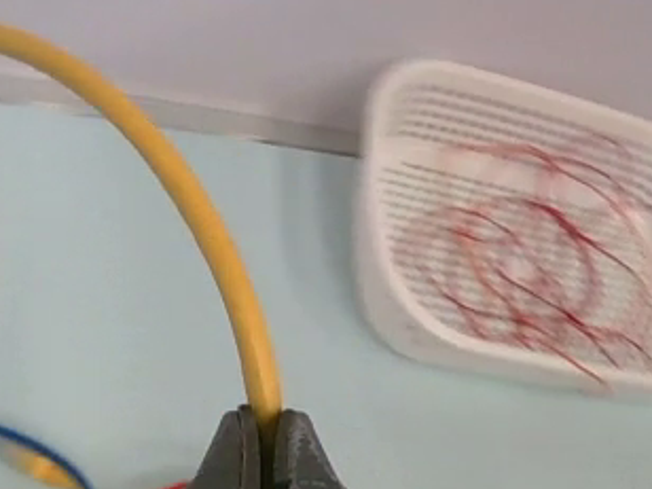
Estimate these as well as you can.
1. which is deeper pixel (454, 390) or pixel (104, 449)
pixel (454, 390)
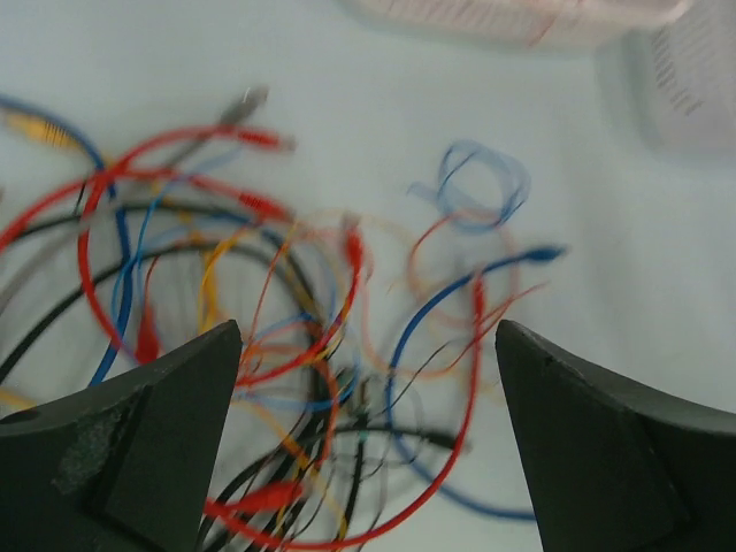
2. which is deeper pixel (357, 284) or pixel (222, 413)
pixel (357, 284)
